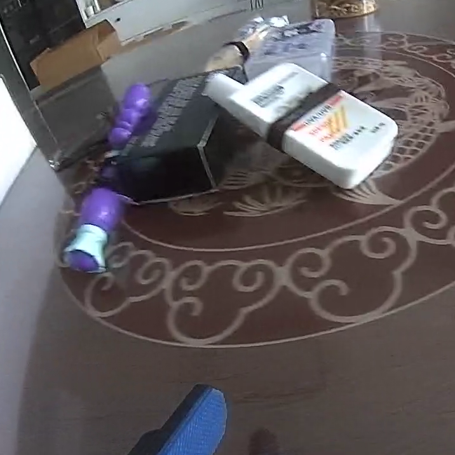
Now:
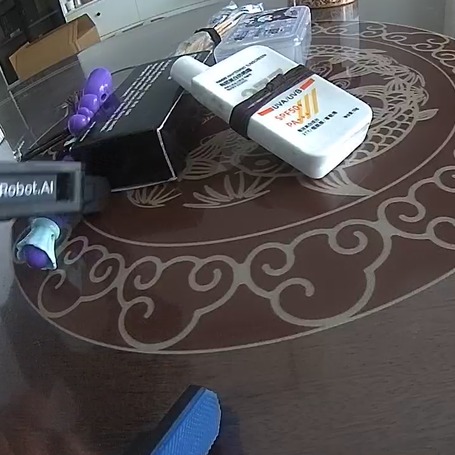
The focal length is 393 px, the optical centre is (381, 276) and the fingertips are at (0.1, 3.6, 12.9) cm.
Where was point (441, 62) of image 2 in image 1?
out of view
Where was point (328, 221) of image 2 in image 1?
[359, 228]
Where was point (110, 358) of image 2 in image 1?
[161, 352]
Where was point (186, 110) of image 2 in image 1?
[224, 126]
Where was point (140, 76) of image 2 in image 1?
[173, 91]
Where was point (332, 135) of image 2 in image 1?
[361, 149]
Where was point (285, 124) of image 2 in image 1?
[317, 139]
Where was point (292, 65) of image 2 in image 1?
[321, 82]
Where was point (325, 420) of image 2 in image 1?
[357, 404]
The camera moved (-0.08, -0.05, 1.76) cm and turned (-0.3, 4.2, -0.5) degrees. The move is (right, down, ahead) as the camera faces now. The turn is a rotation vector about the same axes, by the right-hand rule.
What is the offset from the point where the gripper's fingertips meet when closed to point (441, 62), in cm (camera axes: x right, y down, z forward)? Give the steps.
In image 1: out of view, so can't triangulate
Depth ≈ 27.2 cm
Right of the camera ≈ 4.7 cm
Down from the camera ≈ -16.8 cm
From the fingertips = (right, down, depth) - fingertips = (4.7, -16.8, 27.2) - (0.1, 3.6, 12.9) = (4.6, -20.4, 14.3) cm
Between the fingers? no
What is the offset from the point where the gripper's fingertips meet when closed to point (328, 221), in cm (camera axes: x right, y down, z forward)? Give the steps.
In image 1: (359, 228)
Lens distortion: small
With the camera's turn undone = (359, 228) rotated by (0.3, -4.2, 0.5) degrees = (330, 225)
Parallax in y = 225 - 221 = 4 px, too small to triangulate
Depth ≈ 17.0 cm
Right of the camera = (x - centre x) × depth / focal length = (328 - 381) × 17.0 / 393 = -2.3 cm
Down from the camera = (y - centre y) × depth / focal length = (221 - 276) × 17.0 / 393 = -2.4 cm
From the fingertips = (right, down, depth) - fingertips = (-2.3, -2.4, 17.0) - (0.1, 3.6, 12.9) = (-2.4, -6.0, 4.1) cm
Between the fingers? no
